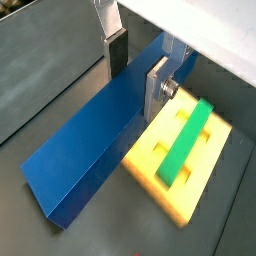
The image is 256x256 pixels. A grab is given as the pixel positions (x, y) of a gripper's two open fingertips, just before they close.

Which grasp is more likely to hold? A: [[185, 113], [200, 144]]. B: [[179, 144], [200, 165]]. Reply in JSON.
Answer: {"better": "A", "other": "finger_hits_object"}

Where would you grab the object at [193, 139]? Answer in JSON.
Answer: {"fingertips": [[175, 133], [196, 151]]}

